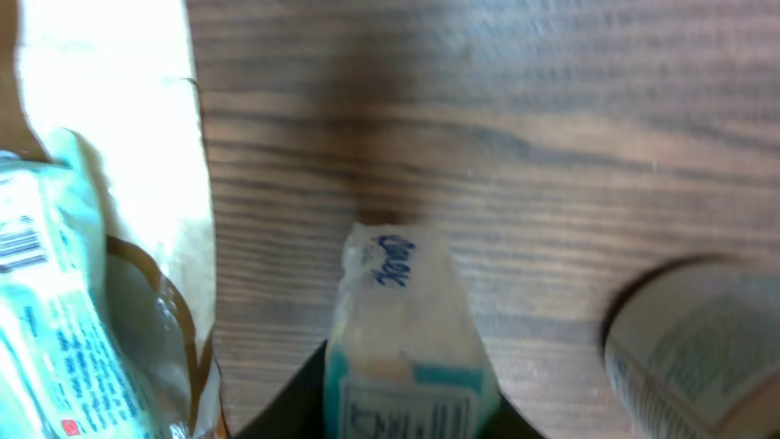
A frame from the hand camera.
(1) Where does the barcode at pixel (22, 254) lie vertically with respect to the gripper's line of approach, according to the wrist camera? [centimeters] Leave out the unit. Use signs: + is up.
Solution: 1.8
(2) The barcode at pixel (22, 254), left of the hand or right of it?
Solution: left
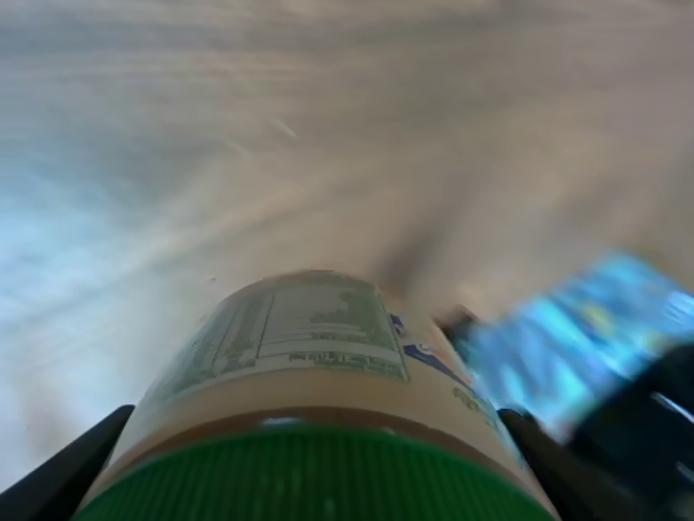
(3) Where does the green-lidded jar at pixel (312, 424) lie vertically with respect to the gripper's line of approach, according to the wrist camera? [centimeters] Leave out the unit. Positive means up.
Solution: 2.8
